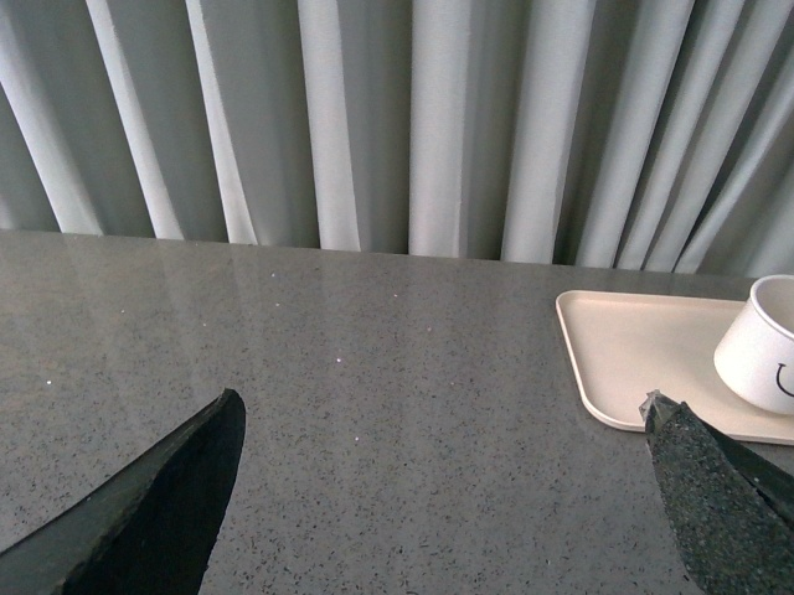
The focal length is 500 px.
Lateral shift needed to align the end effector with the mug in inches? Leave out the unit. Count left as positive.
-11.0
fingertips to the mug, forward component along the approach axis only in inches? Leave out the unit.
9.6
